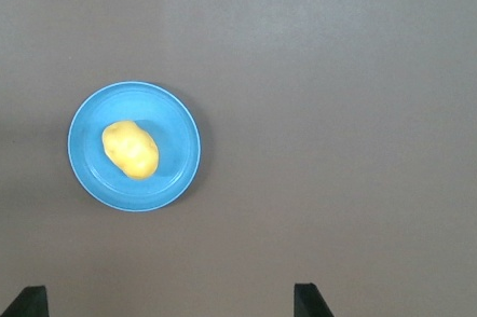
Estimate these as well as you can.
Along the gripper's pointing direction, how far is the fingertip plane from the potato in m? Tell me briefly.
It's 0.415 meters.
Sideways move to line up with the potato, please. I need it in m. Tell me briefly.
Around 0.077 meters left.
